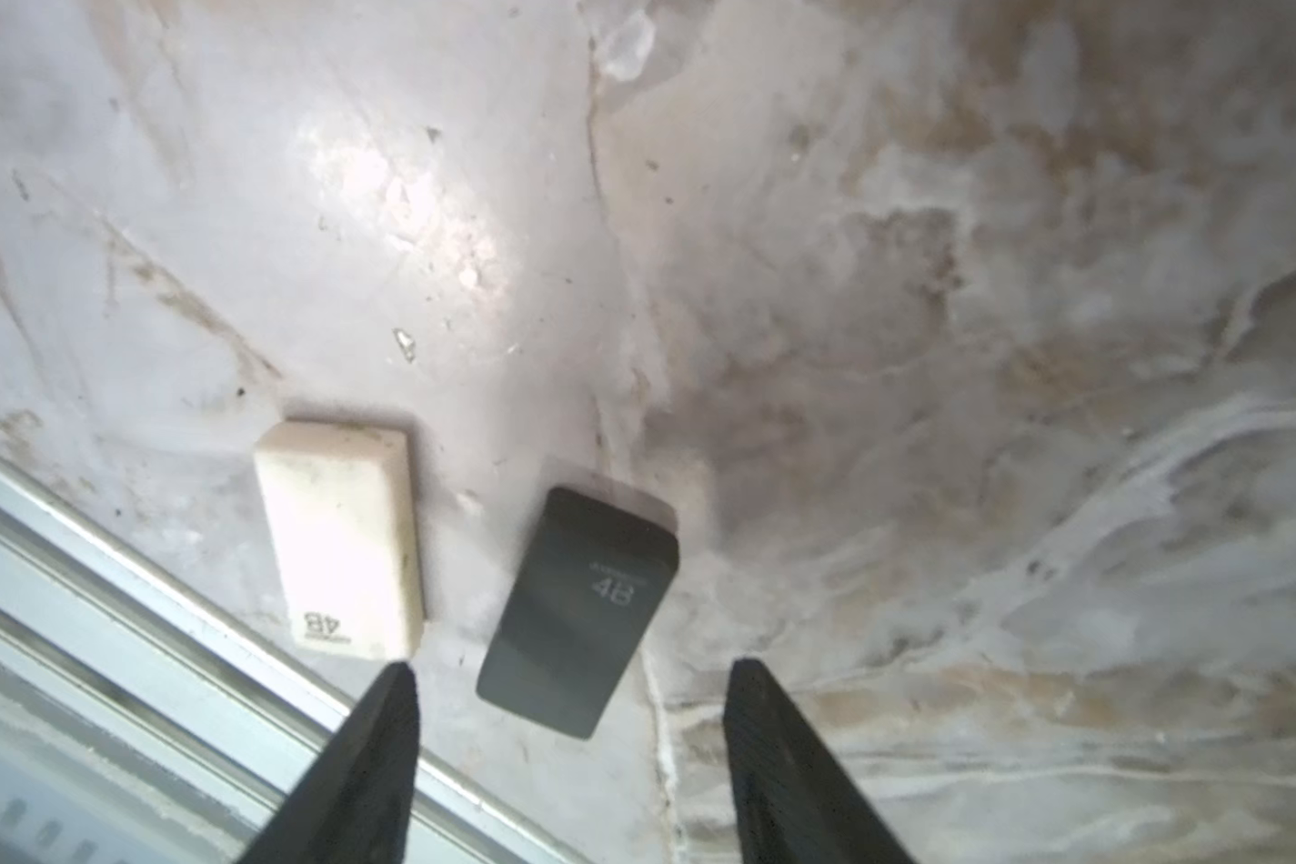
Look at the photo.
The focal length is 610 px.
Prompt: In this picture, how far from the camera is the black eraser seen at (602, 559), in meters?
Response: 0.105 meters

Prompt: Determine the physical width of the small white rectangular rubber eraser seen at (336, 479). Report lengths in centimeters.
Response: 2.6 centimeters

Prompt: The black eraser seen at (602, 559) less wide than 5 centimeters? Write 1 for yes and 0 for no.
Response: 1

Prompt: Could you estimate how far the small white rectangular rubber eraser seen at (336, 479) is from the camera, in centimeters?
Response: 10.4 centimeters

